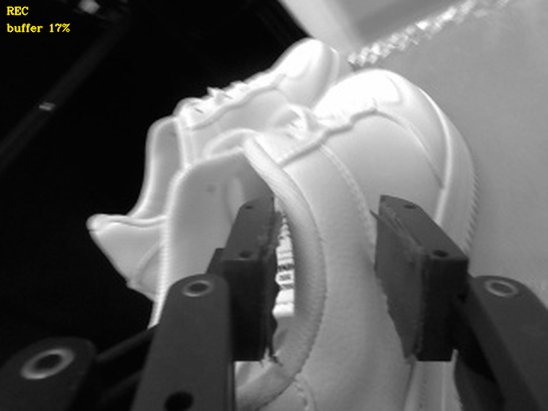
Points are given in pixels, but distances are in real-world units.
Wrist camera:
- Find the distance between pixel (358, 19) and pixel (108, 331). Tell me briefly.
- About 1.49 m, straight-line.
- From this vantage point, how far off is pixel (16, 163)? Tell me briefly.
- Maybe 1.09 m.
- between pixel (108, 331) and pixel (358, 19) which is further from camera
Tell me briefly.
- Pixel (358, 19) is further away.
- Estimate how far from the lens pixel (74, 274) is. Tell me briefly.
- 1.18 m.
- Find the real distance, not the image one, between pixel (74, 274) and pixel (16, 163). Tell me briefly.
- Looks like 0.36 m.
